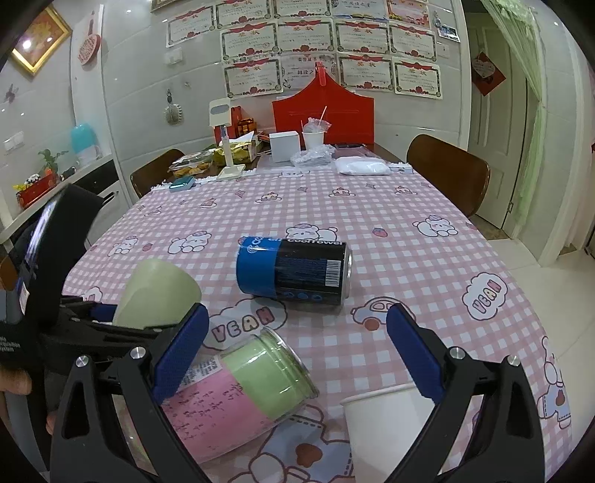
greater camera distance (the spot at (329, 182), the spot at (427, 412))	spot at (329, 182)
the spot at (329, 182) / the spot at (258, 182) distance (meters)	0.183
distance from camera to the spot at (258, 182) (meters)	0.579
the spot at (399, 195) depth (meters)	0.452
depth reading for the spot at (167, 274) (meters)	0.183
